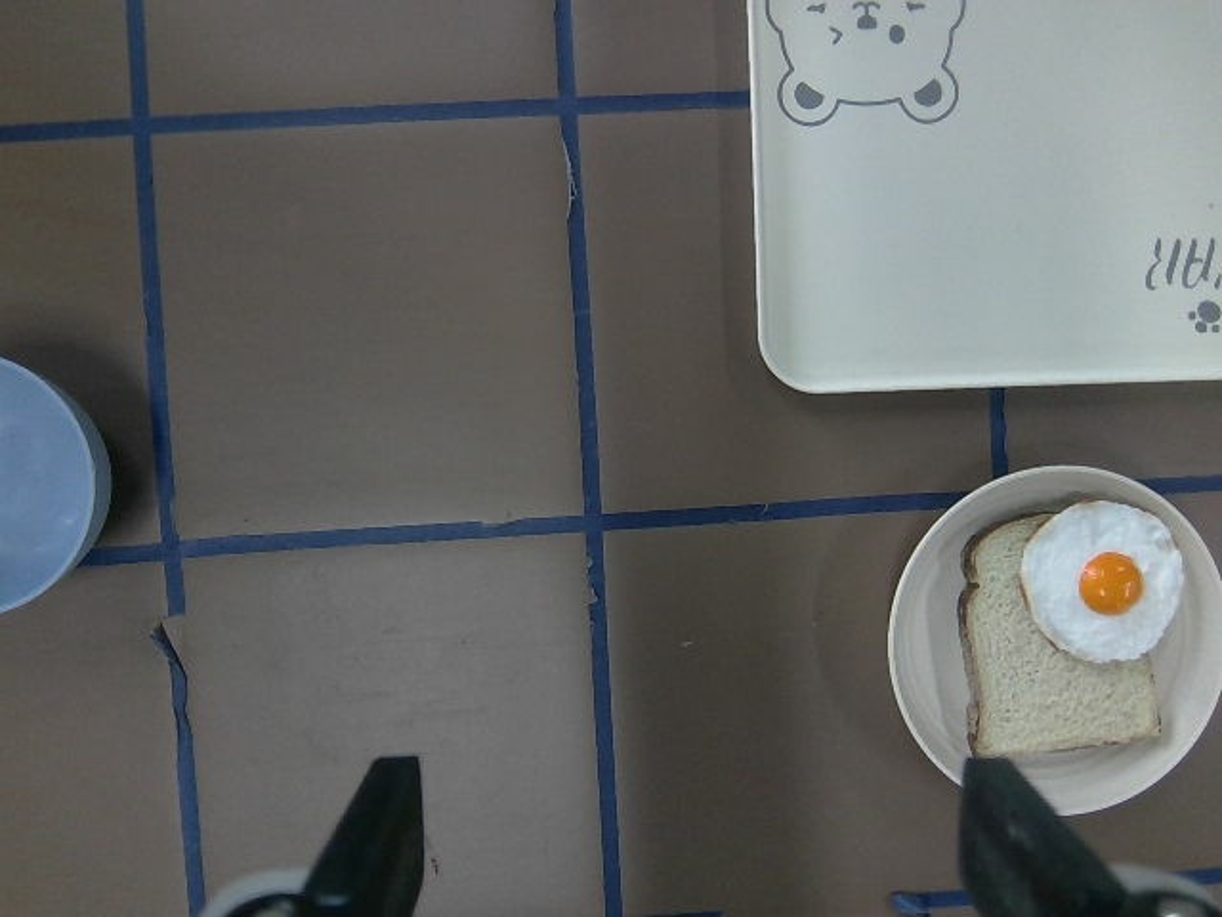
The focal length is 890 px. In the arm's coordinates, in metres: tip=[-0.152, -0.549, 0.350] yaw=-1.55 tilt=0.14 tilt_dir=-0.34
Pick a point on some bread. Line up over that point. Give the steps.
Bread: pixel (1041, 698)
Where the gripper would land: (614, 569)
Offset right in the picture ≈ 0.241 m
Offset up in the picture ≈ -0.079 m
Picture right, in the arm's axes = (cos(yaw), sin(yaw)) = (cos(-1.55), sin(-1.55)) = (0.021, -1.000)
Picture up, in the arm's axes = (-sin(yaw), cos(yaw)) = (1.000, 0.021)
Move = offset right × picture right + offset up × picture up = 0.241 × (0.021, -1.000) + (-0.079) × (1.000, 0.021) = (-0.074, -0.243) m
Target = tip + move = (-0.152, -0.549) + (-0.074, -0.243) = (-0.226, -0.792) m
Length of the move = √((-0.074)² + (-0.243)²) = 0.254 m
Lined up before moving (within 0.02 m)? 0.254 ≥ 0.02, so no
